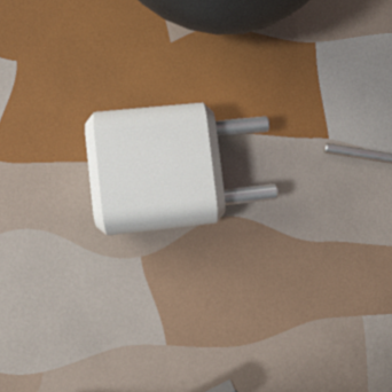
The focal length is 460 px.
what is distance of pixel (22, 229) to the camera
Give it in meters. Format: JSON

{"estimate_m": 0.13}

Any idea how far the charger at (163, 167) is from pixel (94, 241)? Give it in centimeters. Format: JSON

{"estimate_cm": 3}

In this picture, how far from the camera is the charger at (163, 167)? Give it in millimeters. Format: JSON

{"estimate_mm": 114}

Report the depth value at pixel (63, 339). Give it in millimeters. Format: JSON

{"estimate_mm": 127}

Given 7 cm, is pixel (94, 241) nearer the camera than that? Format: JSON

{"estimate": false}

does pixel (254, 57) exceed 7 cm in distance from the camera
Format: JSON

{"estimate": true}

